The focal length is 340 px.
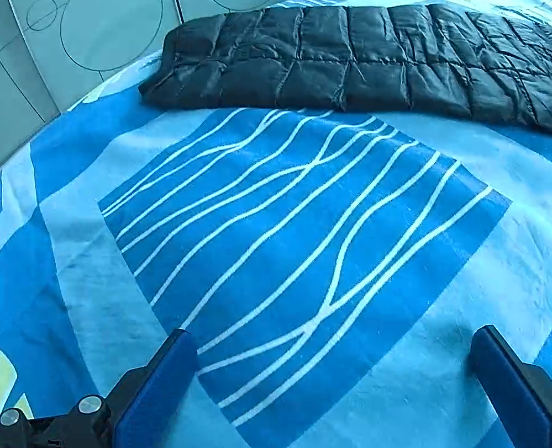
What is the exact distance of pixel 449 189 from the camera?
0.427 feet

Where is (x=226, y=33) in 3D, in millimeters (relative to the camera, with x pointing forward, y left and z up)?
(239, 45, 151)

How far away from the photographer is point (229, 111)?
0.624 feet

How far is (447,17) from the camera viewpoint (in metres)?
0.21

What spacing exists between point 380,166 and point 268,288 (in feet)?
0.24

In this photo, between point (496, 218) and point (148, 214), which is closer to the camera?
point (496, 218)

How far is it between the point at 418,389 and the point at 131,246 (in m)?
0.13

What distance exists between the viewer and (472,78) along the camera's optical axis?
0.16m

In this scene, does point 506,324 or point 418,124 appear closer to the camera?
point 506,324

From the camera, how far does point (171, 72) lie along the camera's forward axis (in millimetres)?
223

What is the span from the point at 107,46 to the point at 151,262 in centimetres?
161.3

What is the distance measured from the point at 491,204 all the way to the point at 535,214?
2.2cm

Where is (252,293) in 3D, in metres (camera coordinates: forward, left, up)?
(0.120, 0.009, -0.025)

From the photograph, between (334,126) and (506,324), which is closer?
(506,324)

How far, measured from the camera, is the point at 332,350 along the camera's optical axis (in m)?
0.10

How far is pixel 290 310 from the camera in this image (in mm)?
114

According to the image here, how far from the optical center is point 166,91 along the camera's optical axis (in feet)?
0.69

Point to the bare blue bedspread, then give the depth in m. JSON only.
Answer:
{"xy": [307, 254], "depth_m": 0.126}
